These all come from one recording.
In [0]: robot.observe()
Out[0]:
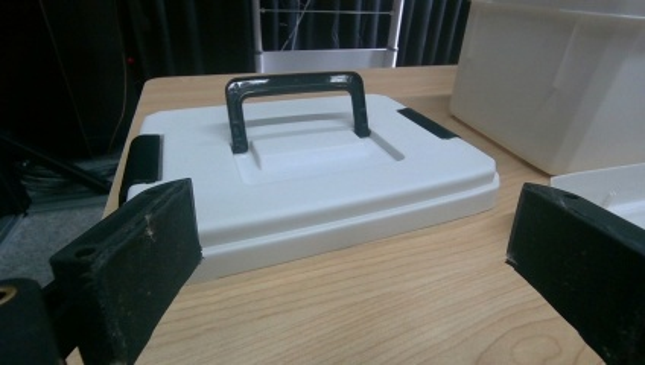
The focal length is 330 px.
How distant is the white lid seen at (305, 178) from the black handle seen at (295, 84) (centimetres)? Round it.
~8cm.

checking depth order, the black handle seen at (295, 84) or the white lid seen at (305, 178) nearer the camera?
The white lid.

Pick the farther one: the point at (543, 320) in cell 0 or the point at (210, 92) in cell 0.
The point at (210, 92) in cell 0.

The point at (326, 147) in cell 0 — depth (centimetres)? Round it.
~24cm.

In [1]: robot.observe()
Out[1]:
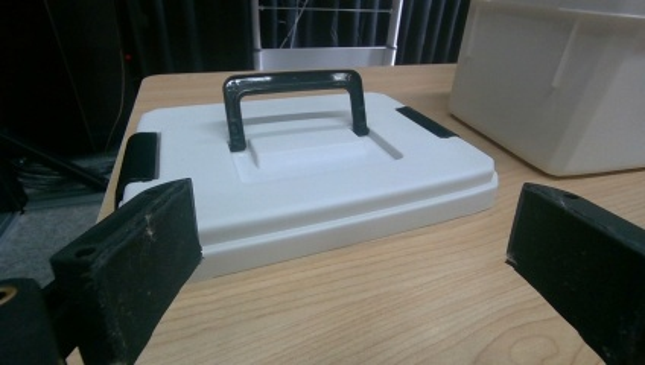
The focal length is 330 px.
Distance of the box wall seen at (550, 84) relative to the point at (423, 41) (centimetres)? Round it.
~167cm.

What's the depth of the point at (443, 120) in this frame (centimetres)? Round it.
~37cm.

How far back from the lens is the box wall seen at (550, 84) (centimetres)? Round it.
~25cm.

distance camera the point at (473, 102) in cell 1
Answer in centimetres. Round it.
~34cm.

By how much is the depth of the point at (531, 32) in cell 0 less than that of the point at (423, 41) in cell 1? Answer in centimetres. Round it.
148cm.

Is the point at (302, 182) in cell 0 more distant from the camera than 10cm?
Yep.

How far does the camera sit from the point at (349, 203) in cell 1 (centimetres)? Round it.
~18cm.

